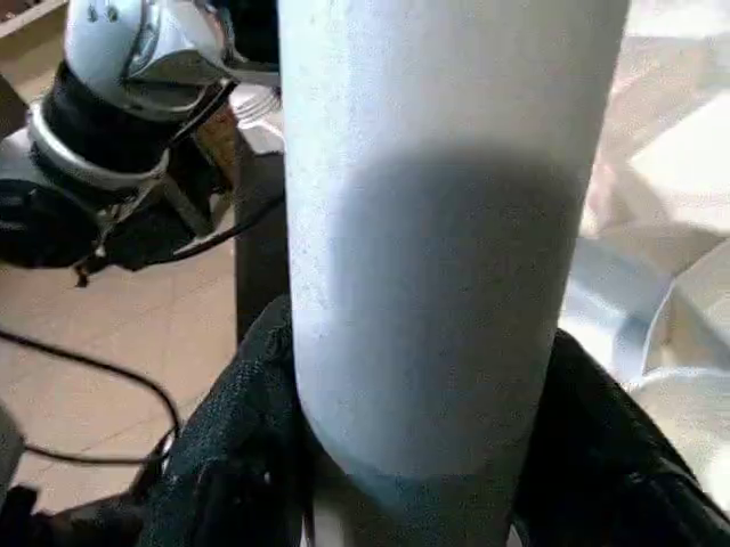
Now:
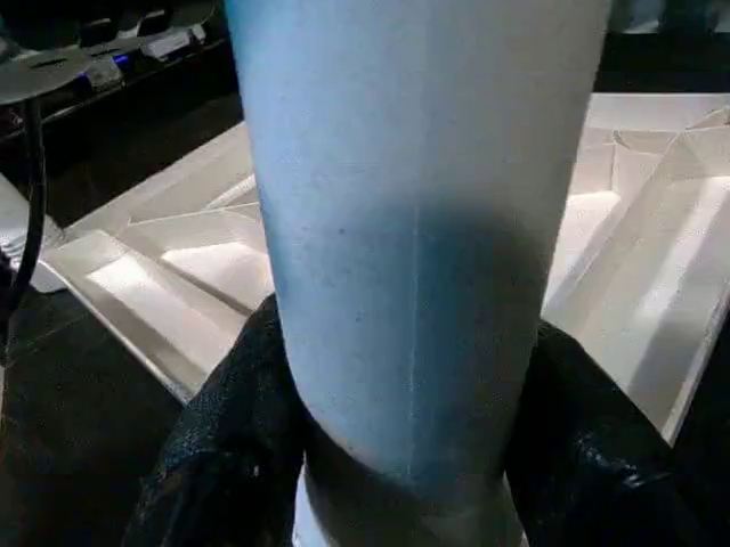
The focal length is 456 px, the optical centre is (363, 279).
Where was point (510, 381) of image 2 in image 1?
on the gripper
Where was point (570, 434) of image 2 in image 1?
on the gripper
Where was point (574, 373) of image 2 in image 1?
on the gripper
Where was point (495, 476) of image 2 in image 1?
on the gripper
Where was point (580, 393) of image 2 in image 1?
on the gripper
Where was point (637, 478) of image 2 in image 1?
on the gripper
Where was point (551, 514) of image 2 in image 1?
on the gripper
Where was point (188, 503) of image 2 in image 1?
on the gripper
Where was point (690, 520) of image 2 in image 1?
on the gripper
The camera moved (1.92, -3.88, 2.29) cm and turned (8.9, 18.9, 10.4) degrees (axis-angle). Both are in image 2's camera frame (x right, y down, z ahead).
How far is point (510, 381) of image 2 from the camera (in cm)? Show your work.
In image 1: it moves with the camera, so can't triangulate
Depth ~ 6.7 cm
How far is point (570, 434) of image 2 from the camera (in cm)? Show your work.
In image 1: it moves with the camera, so can't triangulate
Depth ~ 6.5 cm
